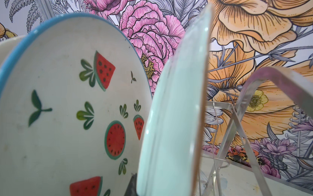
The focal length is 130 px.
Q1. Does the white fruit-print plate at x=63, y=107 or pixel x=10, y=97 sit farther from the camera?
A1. The white fruit-print plate at x=63, y=107

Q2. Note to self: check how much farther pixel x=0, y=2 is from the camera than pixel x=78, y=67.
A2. 37.0 centimetres

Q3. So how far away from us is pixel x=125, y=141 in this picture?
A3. 15.5 centimetres

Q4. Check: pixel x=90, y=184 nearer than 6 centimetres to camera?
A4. No

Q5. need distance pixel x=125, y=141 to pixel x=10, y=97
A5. 11.7 centimetres

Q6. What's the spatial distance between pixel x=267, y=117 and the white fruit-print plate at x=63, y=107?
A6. 50.1 centimetres

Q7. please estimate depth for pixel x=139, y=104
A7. 19.8 centimetres

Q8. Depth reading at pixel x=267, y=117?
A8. 39.7 centimetres

